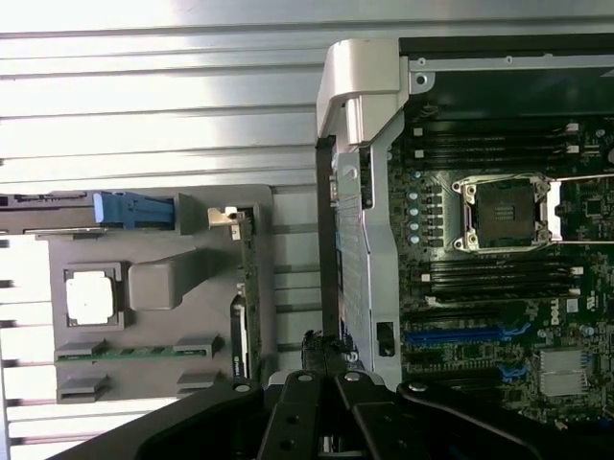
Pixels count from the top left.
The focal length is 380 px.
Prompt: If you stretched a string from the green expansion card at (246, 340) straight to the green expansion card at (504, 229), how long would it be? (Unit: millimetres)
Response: 263

